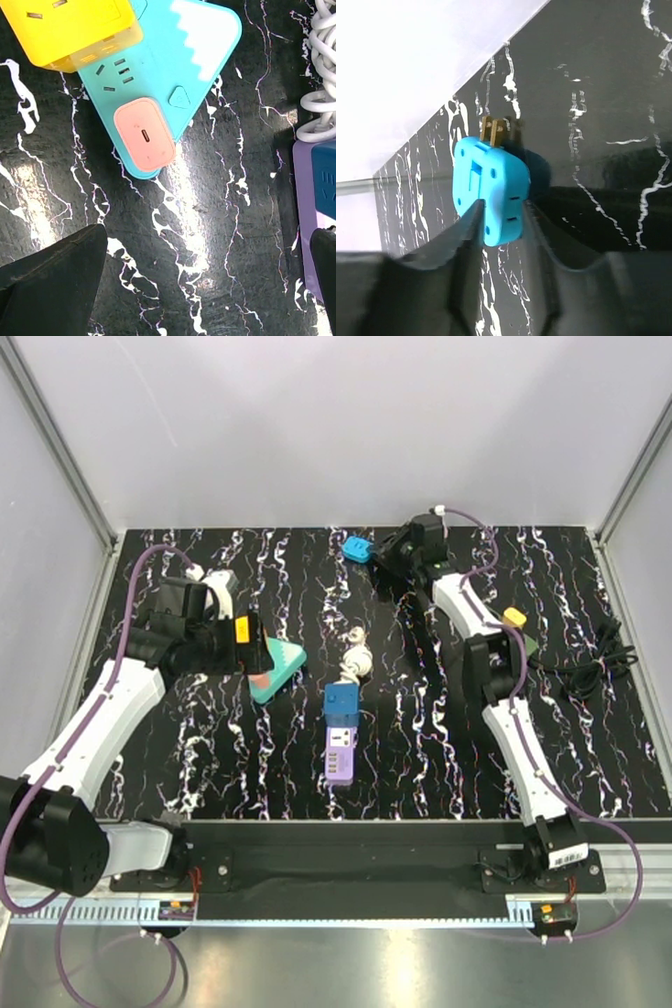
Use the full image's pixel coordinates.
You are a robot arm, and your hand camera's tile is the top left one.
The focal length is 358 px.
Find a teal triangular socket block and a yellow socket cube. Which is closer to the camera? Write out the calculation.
Teal triangular socket block: pixel (166, 68), depth ~ 24.4 cm
Yellow socket cube: pixel (62, 13), depth ~ 17.6 cm
Comparison: 17.6 < 24.4
Answer: yellow socket cube
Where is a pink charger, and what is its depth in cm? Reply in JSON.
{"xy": [143, 133], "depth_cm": 21.3}
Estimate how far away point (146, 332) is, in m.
0.32
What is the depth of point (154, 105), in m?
0.21
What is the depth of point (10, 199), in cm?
26.5
